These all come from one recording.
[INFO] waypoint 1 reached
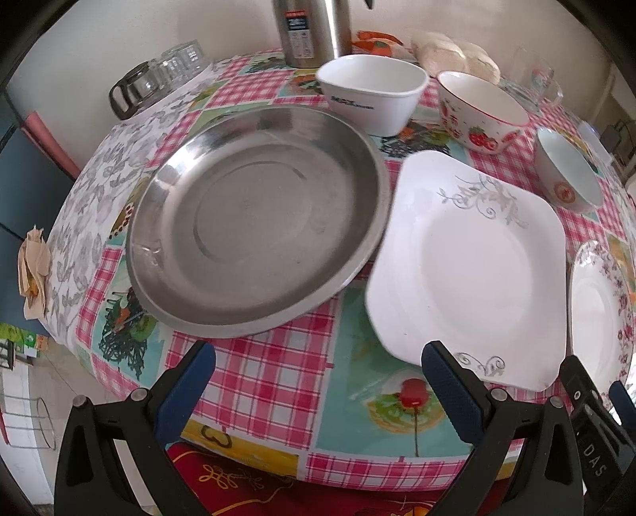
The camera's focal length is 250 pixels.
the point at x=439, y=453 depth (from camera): 11.6 cm
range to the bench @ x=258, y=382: 15.0 cm
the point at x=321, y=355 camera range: 15.5 cm
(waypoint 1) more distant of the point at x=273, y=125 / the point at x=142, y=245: the point at x=273, y=125
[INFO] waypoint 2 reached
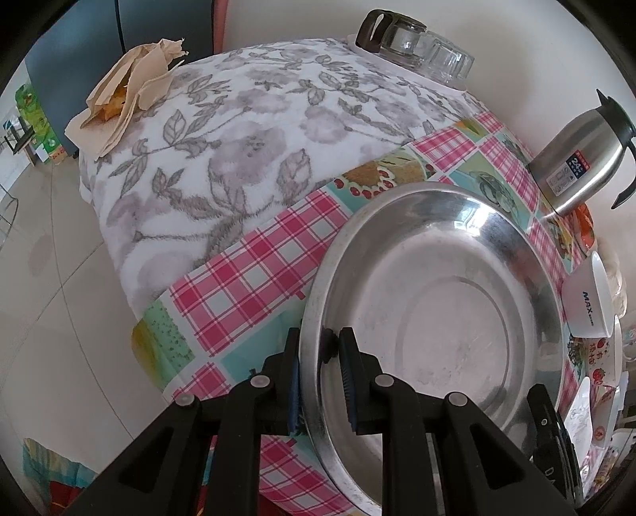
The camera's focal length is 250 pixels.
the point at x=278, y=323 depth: 12.7 cm
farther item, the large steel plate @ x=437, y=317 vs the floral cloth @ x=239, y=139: the floral cloth
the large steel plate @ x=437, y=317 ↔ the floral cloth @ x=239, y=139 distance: 20.7 cm
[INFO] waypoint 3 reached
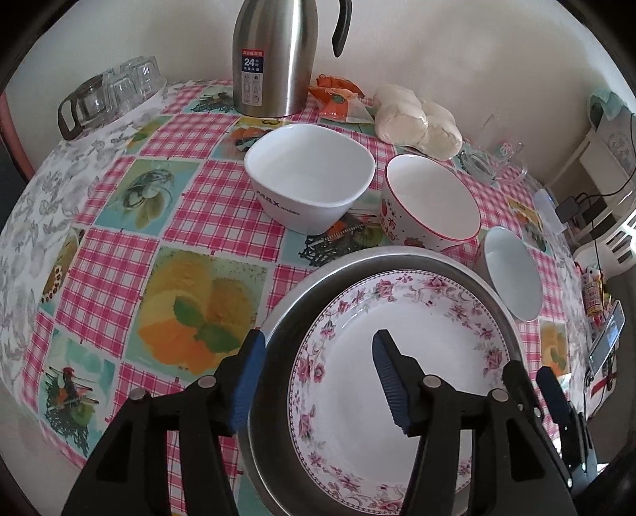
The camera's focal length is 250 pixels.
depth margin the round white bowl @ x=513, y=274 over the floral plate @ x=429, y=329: 4.9 cm
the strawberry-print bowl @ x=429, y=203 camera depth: 26.1 cm
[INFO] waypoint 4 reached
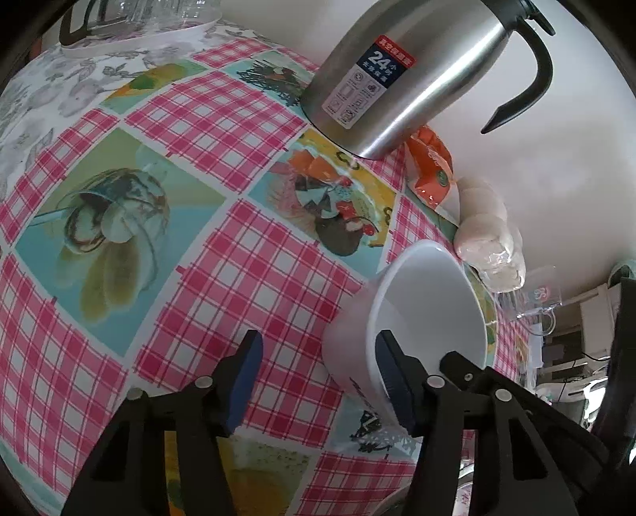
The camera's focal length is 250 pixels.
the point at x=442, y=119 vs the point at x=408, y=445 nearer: the point at x=408, y=445
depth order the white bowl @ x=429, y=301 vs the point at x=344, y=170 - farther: the point at x=344, y=170
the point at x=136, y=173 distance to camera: 11.6 cm
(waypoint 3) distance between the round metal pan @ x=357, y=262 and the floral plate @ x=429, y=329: 8.5 cm
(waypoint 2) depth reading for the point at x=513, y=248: 16.1 cm
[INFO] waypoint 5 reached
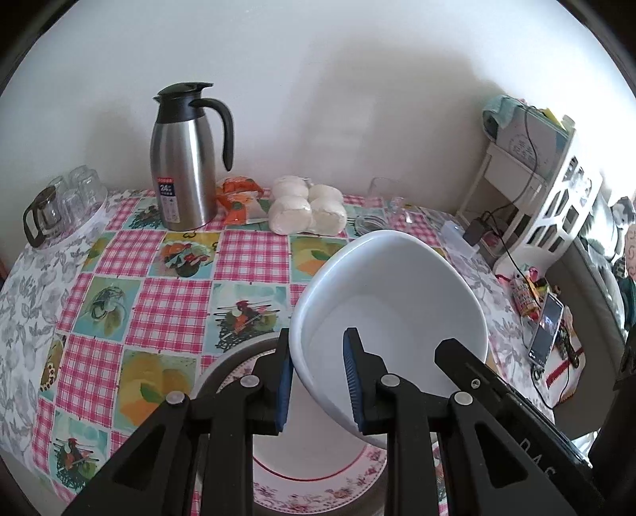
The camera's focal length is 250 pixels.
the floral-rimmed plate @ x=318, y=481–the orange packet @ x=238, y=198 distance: 46.7 cm
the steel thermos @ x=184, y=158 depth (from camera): 33.3 cm
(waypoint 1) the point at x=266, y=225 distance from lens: 19.7 cm
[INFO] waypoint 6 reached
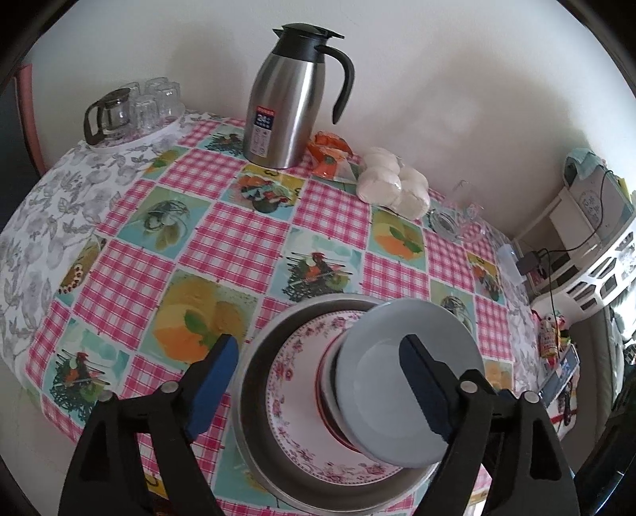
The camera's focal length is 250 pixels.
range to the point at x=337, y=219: 39.6 cm
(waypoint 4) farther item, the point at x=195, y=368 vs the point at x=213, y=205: the point at x=213, y=205
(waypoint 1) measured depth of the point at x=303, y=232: 19.1 cm
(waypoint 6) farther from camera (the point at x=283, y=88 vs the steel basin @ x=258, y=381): the point at x=283, y=88
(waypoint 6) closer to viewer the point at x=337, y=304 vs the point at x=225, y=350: the point at x=225, y=350
